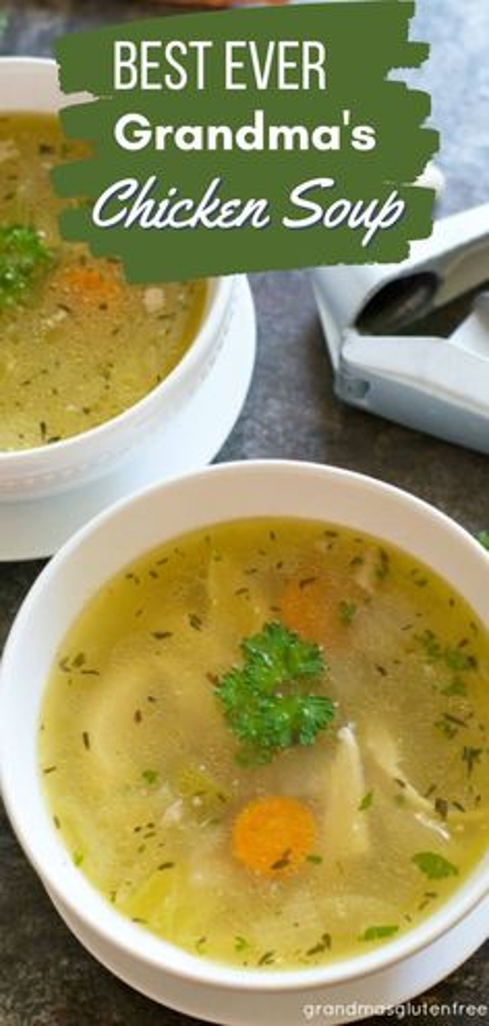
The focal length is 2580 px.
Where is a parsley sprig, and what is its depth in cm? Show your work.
Pixel: (274, 695)
Endpoints: (264, 761), (282, 624)
Size in the image = √((282 - 264)² + (761 - 624)²) = 138 px
Physical size ≈ 3.7 cm
Distance = focal length · physical size / size in the image = 2580 · 3.7 / 138 = 69.2 cm
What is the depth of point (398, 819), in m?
0.67
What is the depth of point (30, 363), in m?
0.75
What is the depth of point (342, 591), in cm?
70.1
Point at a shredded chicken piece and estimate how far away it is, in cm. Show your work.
Pixel: (347, 799)
Endpoints: (347, 726), (347, 857)
Size in the image = 857 - 726 = 131 px
Physical size ≈ 3.4 cm
Distance = focal length · physical size / size in the image = 2580 · 3.4 / 131 = 67.0 cm
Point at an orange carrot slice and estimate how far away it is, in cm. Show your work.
Pixel: (274, 836)
Endpoints: (239, 859), (309, 811)
Size in the image = √((309 - 239)² + (859 - 811)²) = 85 px
Physical size ≈ 2.2 cm
Distance = focal length · physical size / size in the image = 2580 · 2.2 / 85 = 66.8 cm
